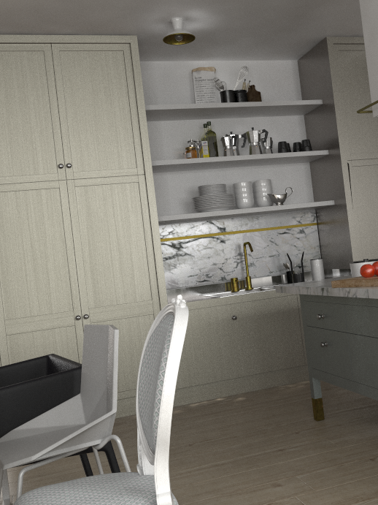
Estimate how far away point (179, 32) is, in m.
3.871
